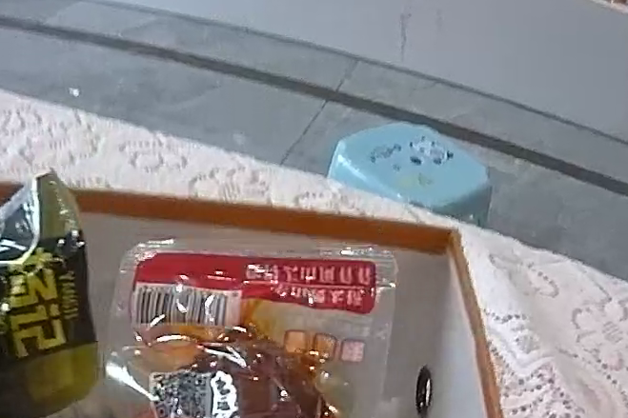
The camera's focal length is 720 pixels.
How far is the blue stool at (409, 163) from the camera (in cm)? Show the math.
True size: about 23.5 cm
Endpoints: (338, 142), (491, 188)
Size in the image = sqrt((491 - 338)^2 + (188 - 142)^2) = 160 px
Distance from the camera = focal length * true size / size in the image = 720 * 23.5 / 160 = 105.8 cm
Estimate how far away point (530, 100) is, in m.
1.500
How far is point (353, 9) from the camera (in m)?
1.541
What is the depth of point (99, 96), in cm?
140.6
